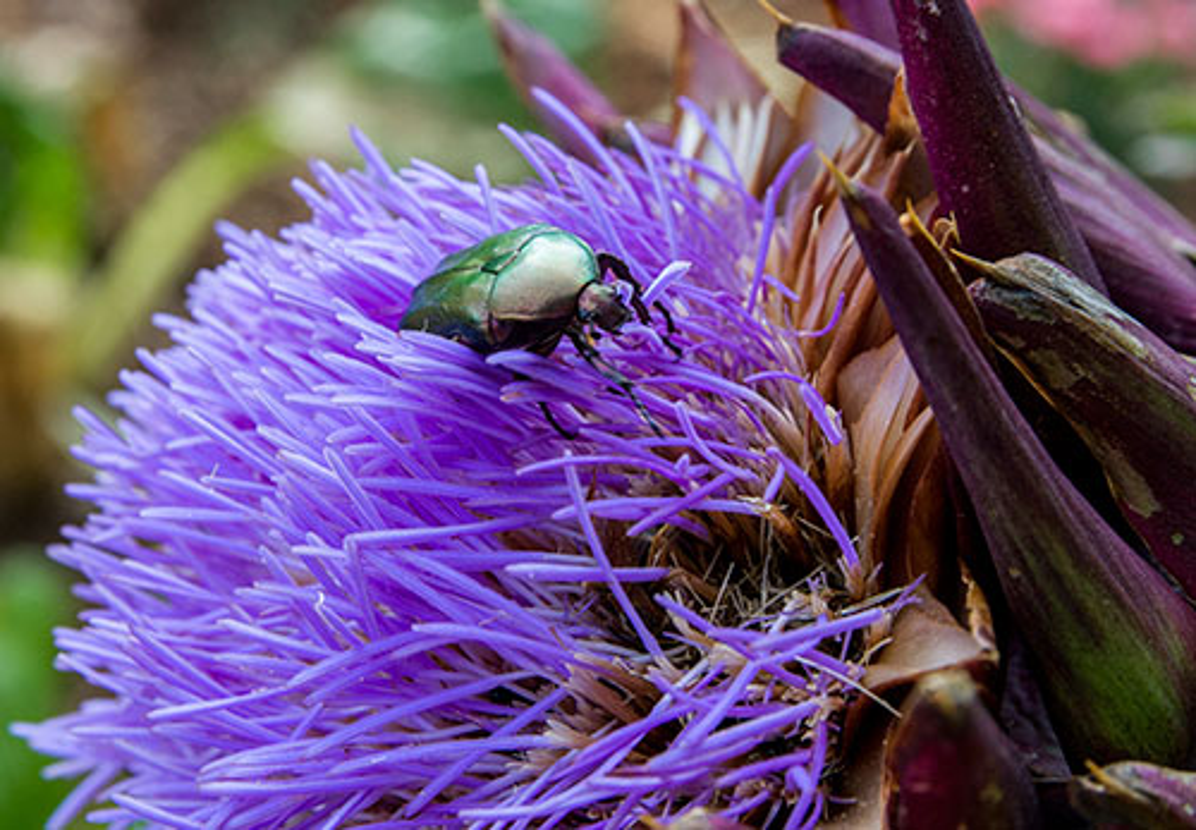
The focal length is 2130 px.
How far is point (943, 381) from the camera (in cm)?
14.4
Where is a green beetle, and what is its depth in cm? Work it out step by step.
Pixel: (529, 297)
Endpoints: (419, 285), (670, 319)
Span in pixels = √((670 - 419)² + (319 - 285)²) = 253 px
True span ≈ 1.9 cm
Depth = focal length × true span / span in pixels = 2130 × 1.9 / 253 = 16.0 cm
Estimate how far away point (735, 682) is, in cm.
15.1
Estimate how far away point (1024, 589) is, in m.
0.148
